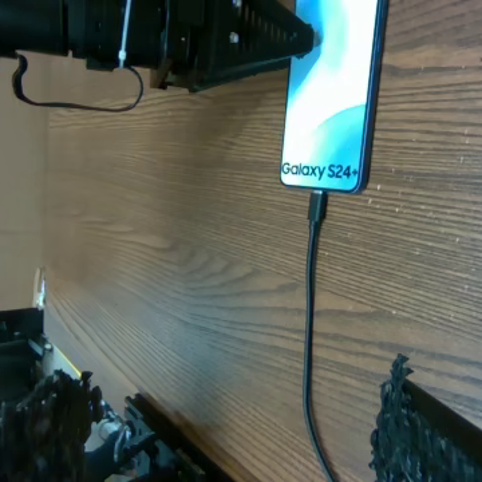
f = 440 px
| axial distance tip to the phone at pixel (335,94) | 0.24 m. |
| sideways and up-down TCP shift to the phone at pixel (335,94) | 0.06 m right / 0.04 m up. |
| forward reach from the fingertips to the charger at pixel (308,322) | 0.20 m. |
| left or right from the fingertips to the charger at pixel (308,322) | Right. |
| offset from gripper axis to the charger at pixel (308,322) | 0.05 m right / 0.12 m down. |
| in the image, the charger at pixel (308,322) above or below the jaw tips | Above. |
